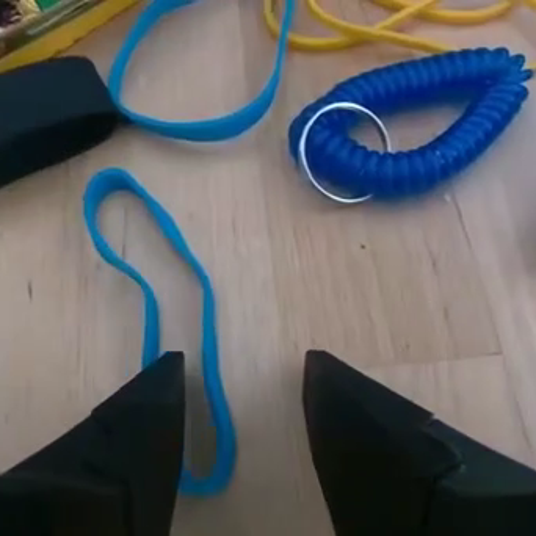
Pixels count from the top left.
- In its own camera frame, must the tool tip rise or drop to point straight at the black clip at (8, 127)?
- Up
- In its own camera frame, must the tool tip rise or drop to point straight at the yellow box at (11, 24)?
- Up
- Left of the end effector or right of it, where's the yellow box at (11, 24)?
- Left
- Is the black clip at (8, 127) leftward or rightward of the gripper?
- Left
